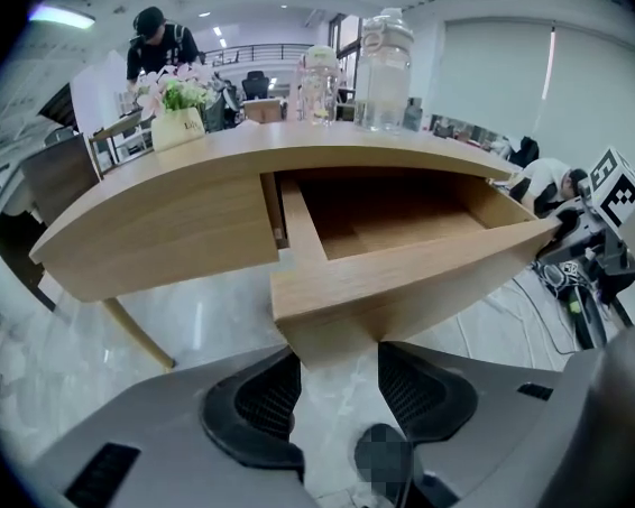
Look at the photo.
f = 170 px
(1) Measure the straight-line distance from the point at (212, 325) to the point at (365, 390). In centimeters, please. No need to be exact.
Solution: I'd say 47 cm.
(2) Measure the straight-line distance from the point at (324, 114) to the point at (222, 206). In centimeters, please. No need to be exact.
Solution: I'd say 35 cm.
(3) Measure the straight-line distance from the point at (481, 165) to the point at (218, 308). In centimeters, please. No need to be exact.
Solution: I'd say 69 cm.
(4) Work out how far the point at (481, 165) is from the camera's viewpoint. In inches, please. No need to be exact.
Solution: It's roughly 5 in from the lens.
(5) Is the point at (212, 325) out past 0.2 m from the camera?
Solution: Yes
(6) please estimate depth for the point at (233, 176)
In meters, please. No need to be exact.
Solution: Approximately 0.11 m.
